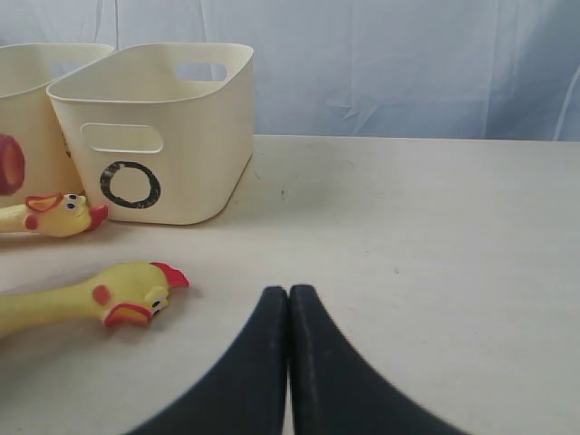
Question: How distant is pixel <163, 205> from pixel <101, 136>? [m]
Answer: around 0.090m

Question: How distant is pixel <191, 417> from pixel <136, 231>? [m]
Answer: around 0.446m

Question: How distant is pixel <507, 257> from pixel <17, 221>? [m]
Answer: around 0.479m

